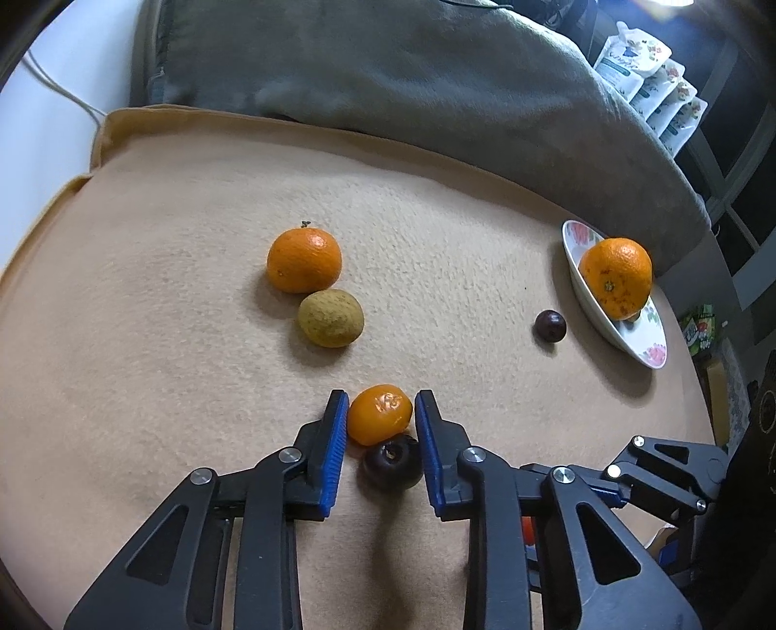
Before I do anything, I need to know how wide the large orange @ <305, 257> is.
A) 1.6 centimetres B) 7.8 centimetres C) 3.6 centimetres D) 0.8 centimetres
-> C)
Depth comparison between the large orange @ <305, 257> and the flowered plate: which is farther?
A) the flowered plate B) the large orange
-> A)
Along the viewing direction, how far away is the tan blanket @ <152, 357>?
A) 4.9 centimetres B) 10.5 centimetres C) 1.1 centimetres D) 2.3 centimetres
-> B)
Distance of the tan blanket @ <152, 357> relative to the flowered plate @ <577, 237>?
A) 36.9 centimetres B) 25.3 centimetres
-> A)
